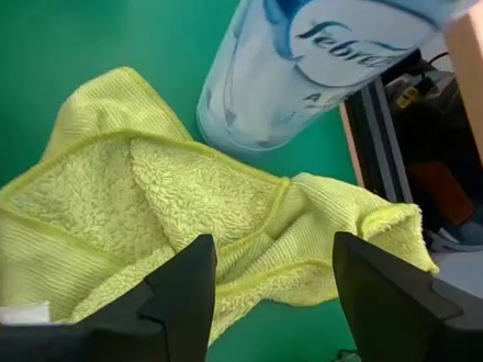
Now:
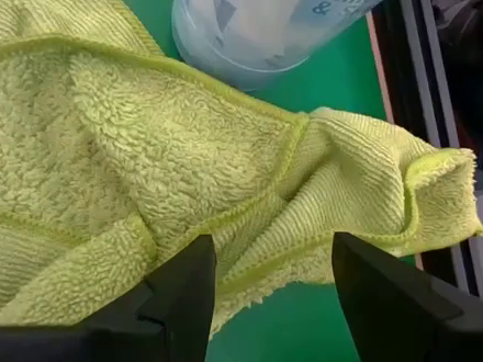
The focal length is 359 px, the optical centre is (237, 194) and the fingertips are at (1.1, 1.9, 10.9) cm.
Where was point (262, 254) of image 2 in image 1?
[254, 274]
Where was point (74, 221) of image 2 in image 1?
[124, 249]
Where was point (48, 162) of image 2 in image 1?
[111, 209]
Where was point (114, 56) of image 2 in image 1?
[159, 141]
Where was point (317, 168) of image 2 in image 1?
[297, 216]
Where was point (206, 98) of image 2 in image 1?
[219, 167]
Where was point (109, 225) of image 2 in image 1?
[149, 253]
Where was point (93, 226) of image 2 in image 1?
[137, 254]
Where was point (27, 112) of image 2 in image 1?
[101, 176]
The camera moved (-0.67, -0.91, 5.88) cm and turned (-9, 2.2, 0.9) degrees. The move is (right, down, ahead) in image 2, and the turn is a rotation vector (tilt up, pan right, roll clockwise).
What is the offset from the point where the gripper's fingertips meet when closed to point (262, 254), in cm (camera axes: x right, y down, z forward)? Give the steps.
Match in image 1: (254, 274)
Lens distortion: small
With the camera's turn undone = (254, 274) rotated by (9, -2.2, -0.9) degrees = (241, 216)
Shift in y = 216 − 254 = -38 px
Pixels from centre = 216 − 194 = 22 px
Depth = (focal length × move down − pixels from centre × move ahead) / shift = (359 × (-0.91) − 22 × 5.88) / (-38) = (-326.69 − 129.36) / (-38) = -456.05 / (-38) = 12.0 cm
Right of the camera = (x − centre x) × depth / focal length = (262 − 237) × 12.0 / 359 = 0.8 cm
Down from the camera = (y − centre y) × depth / focal length = (254 − 194) × 12.0 / 359 = 2.0 cm
From the fingertips = (right, down, depth) − fingertips = (0.8, 2.0, 12.0) − (1.1, 1.9, 10.9) = (-0.3, 0.1, 1.1) cm
Would the fingertips close on that exact spot? maybe
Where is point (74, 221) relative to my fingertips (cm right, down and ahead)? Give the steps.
Match in image 1: (124, 249)
Lens distortion: small
With the camera's turn undone = (124, 249) rotated by (9, -2.2, -0.9) degrees = (111, 194)
Shift in x = 111 − 74 = 37 px
Pixels from centre = 111 − 237 = -126 px
Depth = (focal length × move right − pixels from centre × move ahead) / shift = (359 × (-0.67) − (-126) × 5.88) / 37 = (-240.53 − (-740.88)) / 37 = 500.35 / 37 = 13.5 cm
Right of the camera = (x − centre x) × depth / focal length = (74 − 237) × 13.5 / 359 = -6.1 cm
Down from the camera = (y − centre y) × depth / focal length = (221 − 194) × 13.5 / 359 = 1.0 cm
From the fingertips = (right, down, depth) − fingertips = (-6.1, 1.0, 13.5) − (1.1, 1.9, 10.9) = (-7.2, -0.9, 2.6) cm
Would the fingertips close on that exact spot? no
